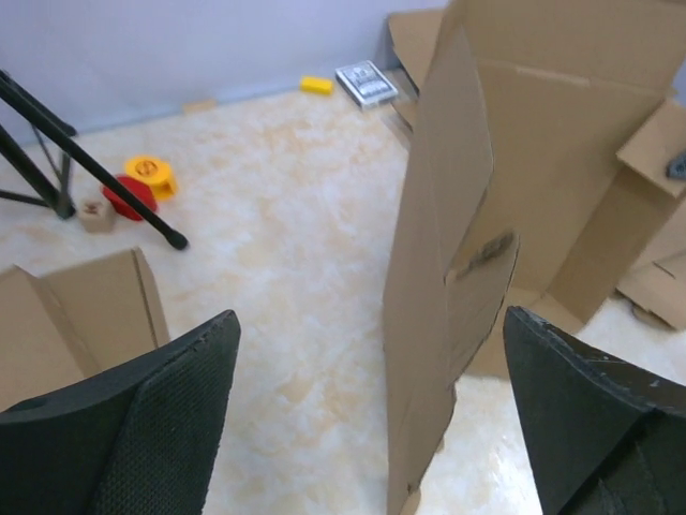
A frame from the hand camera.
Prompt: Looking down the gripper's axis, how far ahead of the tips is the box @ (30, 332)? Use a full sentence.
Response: Counting only the direction the gripper points, the box @ (30, 332) is ahead of the jaw tips by 0.123 metres.

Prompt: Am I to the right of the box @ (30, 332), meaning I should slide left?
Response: yes

